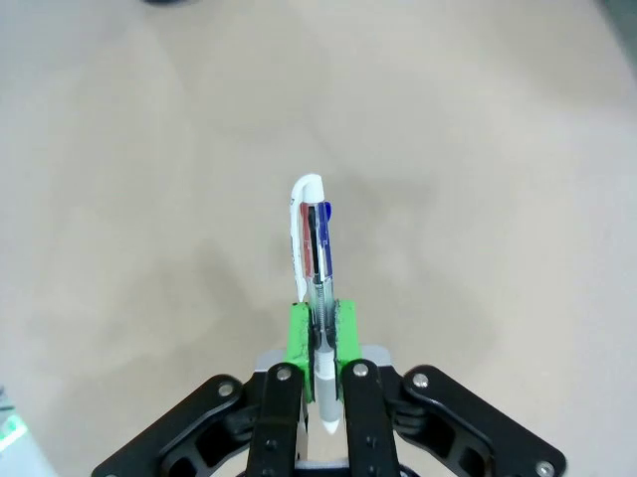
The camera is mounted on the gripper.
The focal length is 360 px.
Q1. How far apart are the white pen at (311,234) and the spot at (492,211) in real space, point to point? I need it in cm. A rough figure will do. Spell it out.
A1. twelve centimetres

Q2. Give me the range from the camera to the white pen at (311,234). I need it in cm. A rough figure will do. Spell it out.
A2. thirteen centimetres

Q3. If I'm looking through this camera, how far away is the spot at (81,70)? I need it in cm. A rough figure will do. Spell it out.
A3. eighteen centimetres

